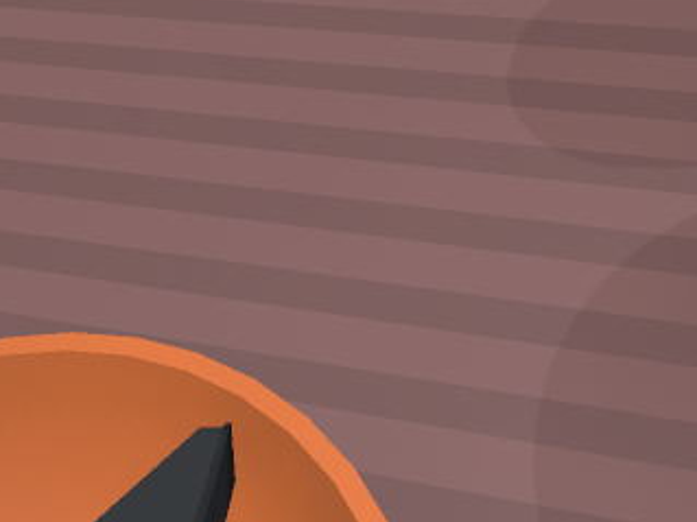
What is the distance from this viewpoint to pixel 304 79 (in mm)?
240

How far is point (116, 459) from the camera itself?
167 mm

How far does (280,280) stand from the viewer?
0.207 m

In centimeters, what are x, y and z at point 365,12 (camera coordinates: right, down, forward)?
(0.4, -5.6, 25.0)

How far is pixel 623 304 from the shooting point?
0.190 m

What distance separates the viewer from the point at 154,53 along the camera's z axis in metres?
0.254

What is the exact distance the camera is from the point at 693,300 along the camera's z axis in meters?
0.188

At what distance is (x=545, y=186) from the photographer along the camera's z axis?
20.9 cm

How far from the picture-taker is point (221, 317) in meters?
0.204

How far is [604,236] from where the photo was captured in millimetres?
200
